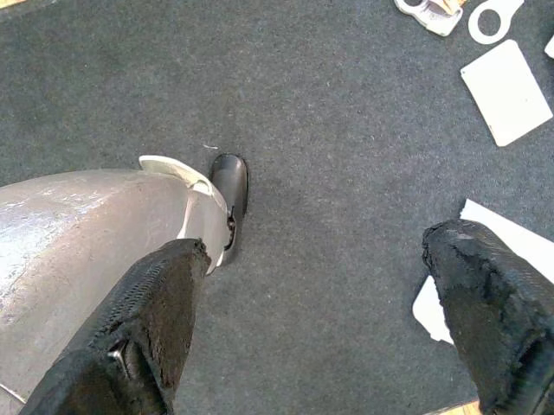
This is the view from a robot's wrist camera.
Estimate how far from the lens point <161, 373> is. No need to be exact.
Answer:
7 centimeters.
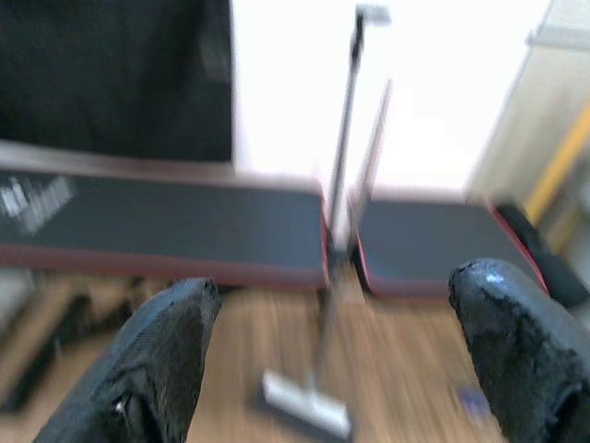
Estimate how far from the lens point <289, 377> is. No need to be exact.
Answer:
95 centimeters.
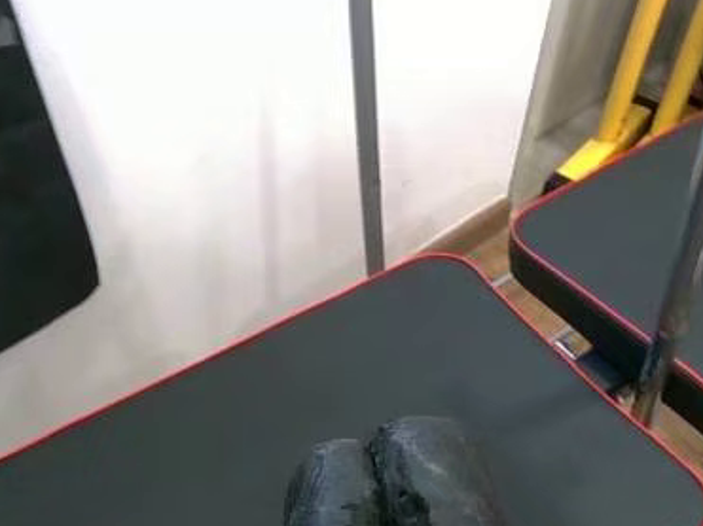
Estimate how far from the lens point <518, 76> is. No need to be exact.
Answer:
109 centimeters.
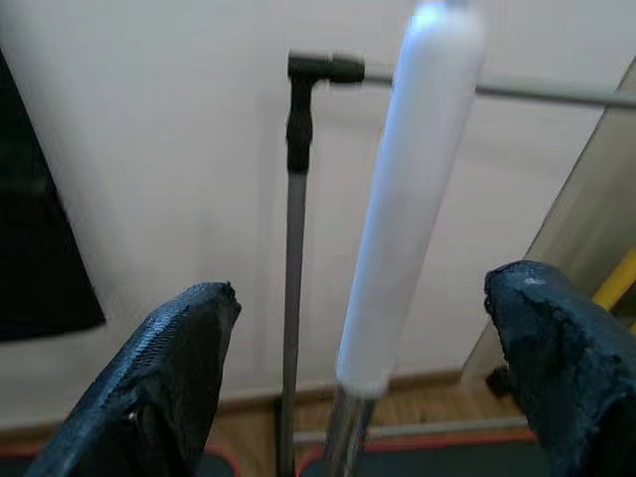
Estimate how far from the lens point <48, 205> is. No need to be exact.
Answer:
48 centimeters.
